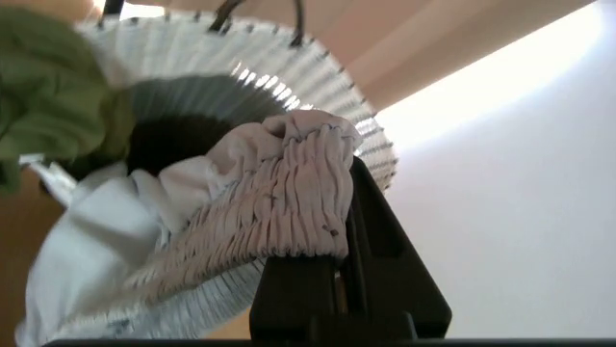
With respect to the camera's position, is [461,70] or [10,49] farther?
[461,70]

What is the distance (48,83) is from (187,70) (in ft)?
0.797

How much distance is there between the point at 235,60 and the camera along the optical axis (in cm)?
48.6

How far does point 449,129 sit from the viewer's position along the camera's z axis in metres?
0.859

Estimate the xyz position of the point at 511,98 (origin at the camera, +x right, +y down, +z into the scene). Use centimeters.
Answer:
(49.8, -18.7, 75.1)

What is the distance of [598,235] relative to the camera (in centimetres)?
56.6

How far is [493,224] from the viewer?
2.256 feet

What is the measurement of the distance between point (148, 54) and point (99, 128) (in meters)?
0.158

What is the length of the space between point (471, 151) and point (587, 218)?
0.915 ft

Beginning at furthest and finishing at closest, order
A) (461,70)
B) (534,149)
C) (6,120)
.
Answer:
(461,70), (534,149), (6,120)

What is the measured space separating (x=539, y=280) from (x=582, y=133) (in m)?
0.309

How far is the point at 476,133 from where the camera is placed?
0.796 metres

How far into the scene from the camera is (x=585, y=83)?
0.637 meters

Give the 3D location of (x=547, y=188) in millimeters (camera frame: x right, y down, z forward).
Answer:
(494, 27, 634)

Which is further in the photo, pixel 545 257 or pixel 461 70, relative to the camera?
pixel 461 70

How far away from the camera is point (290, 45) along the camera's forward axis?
1.591ft

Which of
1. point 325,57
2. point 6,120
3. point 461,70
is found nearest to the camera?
point 6,120

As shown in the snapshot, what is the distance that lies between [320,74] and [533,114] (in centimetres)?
51.7

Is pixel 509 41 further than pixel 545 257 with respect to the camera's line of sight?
Yes

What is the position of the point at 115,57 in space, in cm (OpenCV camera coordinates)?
(-21.3, -13.0, 33.6)

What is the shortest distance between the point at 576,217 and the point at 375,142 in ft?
1.355

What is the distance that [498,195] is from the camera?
2.303 ft

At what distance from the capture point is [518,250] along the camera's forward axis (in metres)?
0.637
